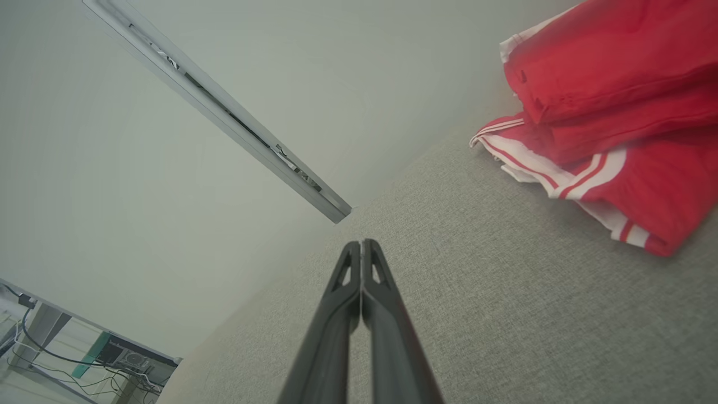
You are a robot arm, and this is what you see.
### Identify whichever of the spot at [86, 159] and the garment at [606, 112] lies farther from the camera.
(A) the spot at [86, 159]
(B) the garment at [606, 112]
A

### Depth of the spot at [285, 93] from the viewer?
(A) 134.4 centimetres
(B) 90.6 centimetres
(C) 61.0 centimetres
C

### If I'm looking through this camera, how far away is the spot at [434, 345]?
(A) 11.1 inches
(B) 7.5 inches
B

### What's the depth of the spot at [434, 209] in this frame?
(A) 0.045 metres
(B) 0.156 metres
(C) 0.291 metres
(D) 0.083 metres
C

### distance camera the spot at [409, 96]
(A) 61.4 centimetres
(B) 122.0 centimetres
A

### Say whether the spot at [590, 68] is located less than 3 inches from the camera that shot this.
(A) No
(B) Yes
A

